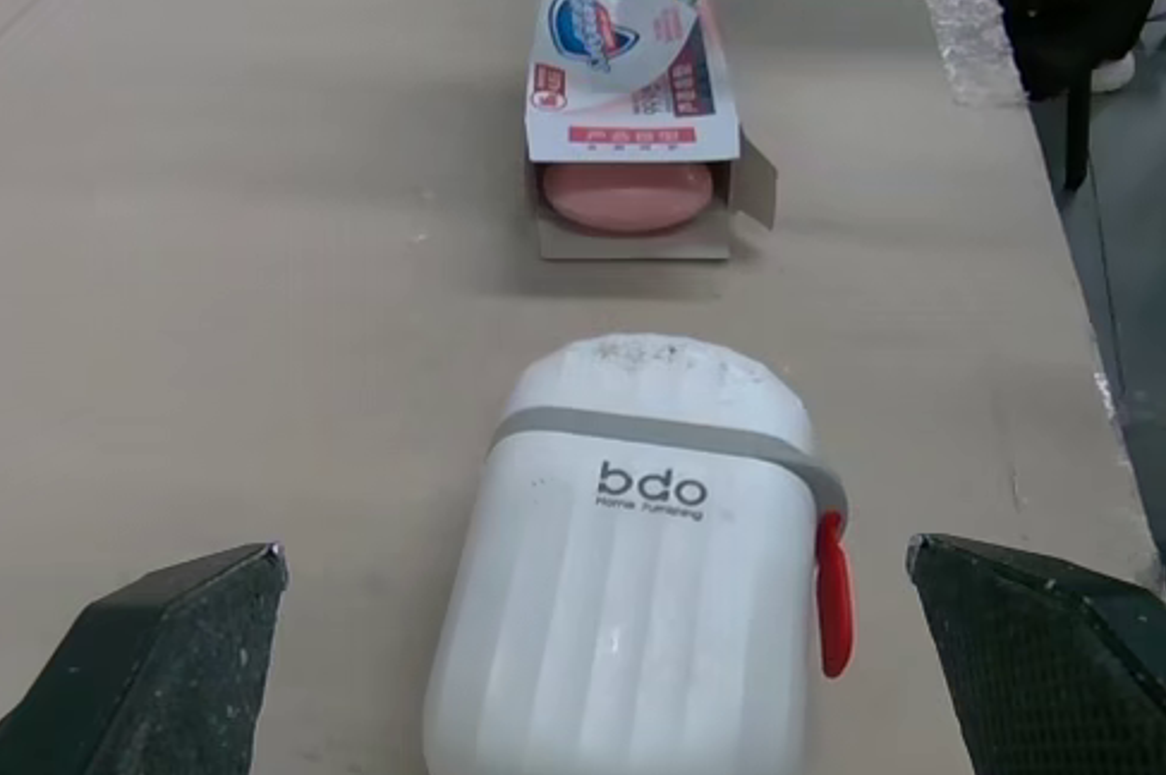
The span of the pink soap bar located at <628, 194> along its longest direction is 1.9 inches.
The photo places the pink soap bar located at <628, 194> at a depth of 10.2 inches.
